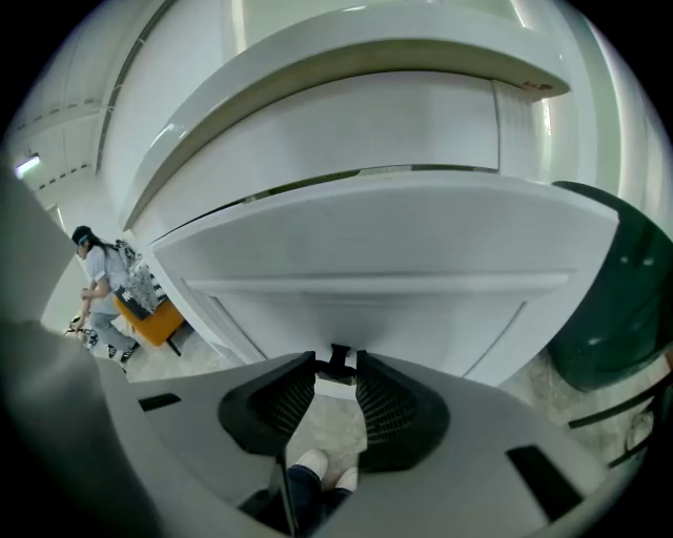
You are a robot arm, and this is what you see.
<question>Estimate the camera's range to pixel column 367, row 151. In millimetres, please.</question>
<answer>120 mm</answer>
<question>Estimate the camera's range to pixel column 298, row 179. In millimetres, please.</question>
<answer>151 mm</answer>
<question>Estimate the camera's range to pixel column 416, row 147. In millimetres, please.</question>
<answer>106 mm</answer>
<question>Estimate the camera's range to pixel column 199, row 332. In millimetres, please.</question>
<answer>583 mm</answer>
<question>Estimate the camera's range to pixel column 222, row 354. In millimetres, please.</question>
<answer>673 mm</answer>
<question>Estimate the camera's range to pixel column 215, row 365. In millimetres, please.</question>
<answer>638 mm</answer>
